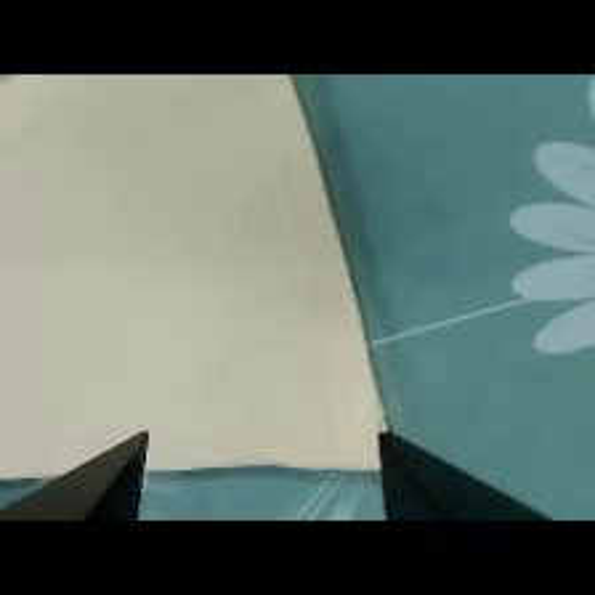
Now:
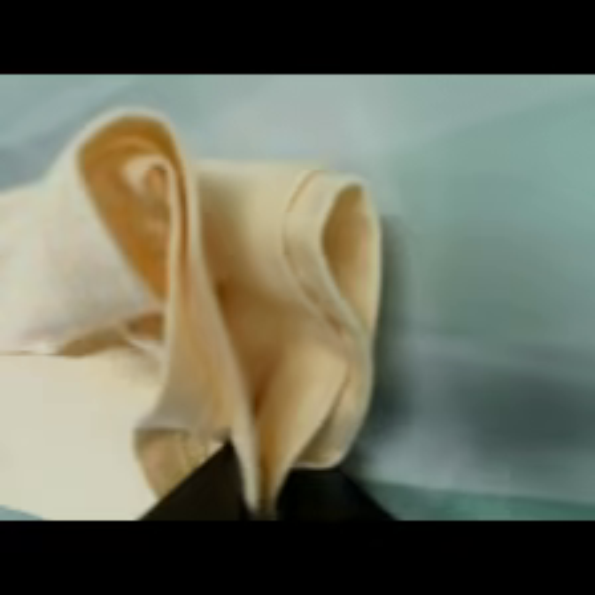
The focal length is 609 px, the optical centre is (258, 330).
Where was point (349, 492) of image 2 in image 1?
on the gripper
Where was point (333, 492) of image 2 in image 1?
on the gripper
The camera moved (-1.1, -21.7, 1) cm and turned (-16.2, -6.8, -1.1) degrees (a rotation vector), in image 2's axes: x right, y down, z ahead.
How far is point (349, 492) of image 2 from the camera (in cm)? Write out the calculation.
Same point in image 1: it moves with the camera, so can't triangulate
Depth ≈ 14.5 cm
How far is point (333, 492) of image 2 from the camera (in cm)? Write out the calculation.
Same point in image 1: it moves with the camera, so can't triangulate
Depth ≈ 14.5 cm
